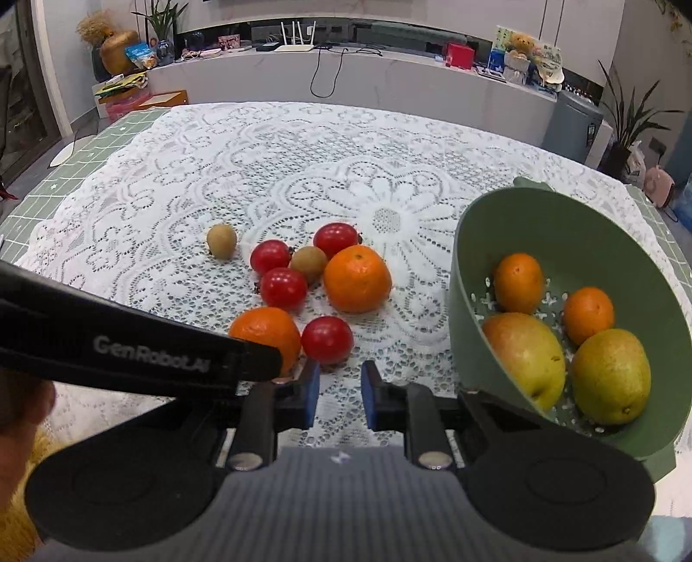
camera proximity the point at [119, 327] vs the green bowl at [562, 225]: The point at [119, 327]
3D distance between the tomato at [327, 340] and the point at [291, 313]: 4.8 cm
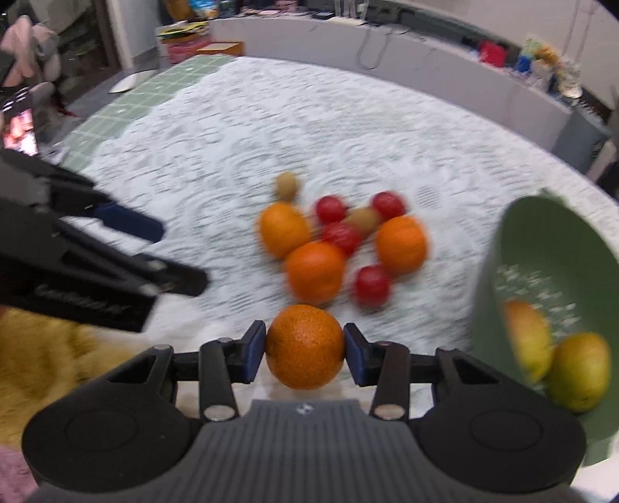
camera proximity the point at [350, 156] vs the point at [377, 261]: The point at [377, 261]
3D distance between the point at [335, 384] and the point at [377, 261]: 10.5 cm
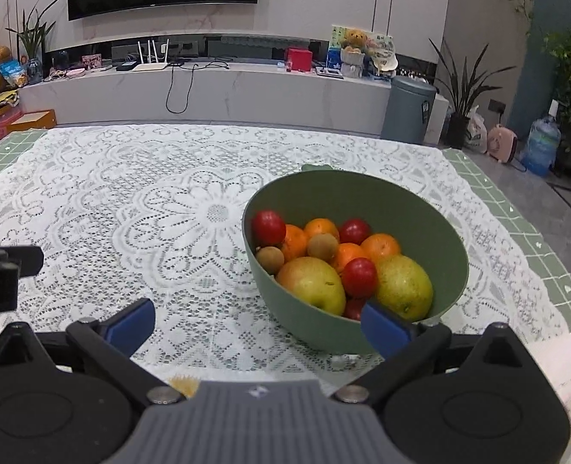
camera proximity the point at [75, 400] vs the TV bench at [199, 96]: The point at [75, 400]
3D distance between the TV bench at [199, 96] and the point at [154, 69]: 31.0 cm
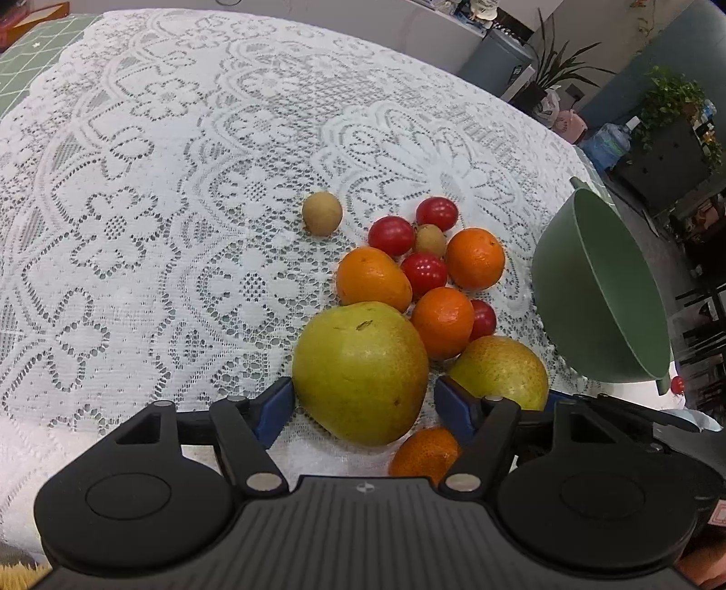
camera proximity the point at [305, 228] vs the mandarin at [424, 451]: The mandarin at [424, 451]
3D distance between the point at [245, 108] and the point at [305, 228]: 13.3 cm
